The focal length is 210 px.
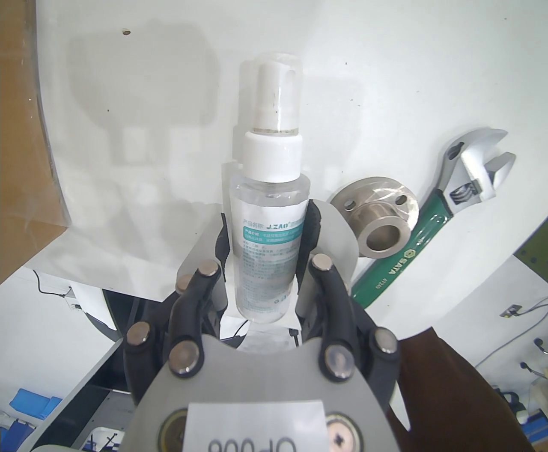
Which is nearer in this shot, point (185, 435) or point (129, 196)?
point (185, 435)

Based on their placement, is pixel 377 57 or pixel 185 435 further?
pixel 377 57

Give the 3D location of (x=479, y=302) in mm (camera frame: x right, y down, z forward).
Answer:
(1318, 516, 1137)

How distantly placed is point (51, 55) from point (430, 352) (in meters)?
0.733

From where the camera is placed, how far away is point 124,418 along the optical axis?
0.479 metres

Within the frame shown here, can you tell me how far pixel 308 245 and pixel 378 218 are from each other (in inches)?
1.73

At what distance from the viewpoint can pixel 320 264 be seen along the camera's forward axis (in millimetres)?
81

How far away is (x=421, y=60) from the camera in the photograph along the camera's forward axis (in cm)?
8.8

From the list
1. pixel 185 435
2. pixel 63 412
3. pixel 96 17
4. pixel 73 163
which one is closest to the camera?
pixel 185 435

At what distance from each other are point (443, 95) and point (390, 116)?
2.8 centimetres

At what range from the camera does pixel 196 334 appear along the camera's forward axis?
63mm

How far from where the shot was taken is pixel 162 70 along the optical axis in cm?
9.5

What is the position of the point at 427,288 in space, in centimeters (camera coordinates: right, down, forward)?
(13.9, 6.0, 16.6)

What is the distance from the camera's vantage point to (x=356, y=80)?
95mm

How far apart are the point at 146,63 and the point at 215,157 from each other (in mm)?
54

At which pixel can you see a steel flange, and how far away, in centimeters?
(377, 214), 11.1 centimeters

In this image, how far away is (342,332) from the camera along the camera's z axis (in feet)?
0.203

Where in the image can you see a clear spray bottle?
(267,188)

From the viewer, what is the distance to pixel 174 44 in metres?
0.089

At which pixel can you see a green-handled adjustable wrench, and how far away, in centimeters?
(449, 206), 11.8 centimeters
